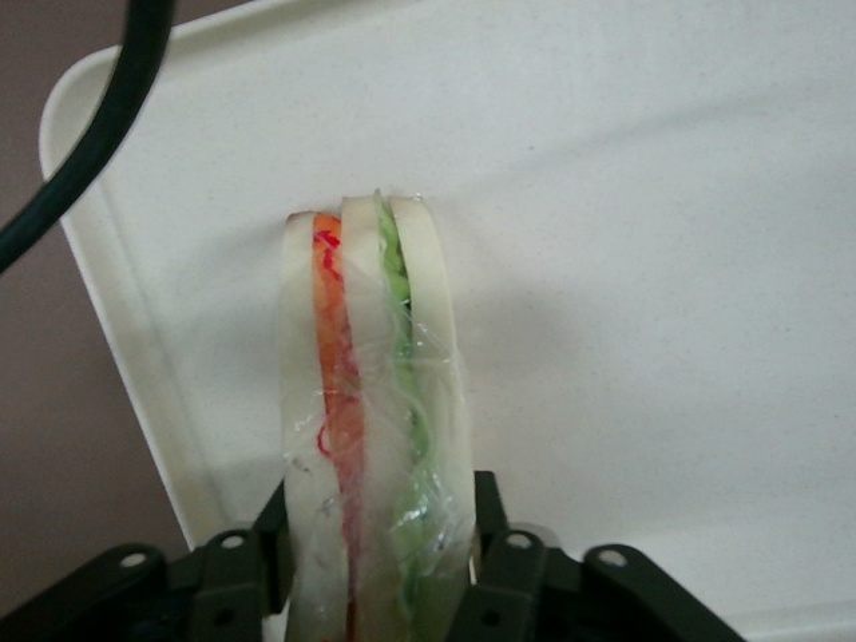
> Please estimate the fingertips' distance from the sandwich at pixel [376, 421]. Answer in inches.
It measures 1.8 inches.
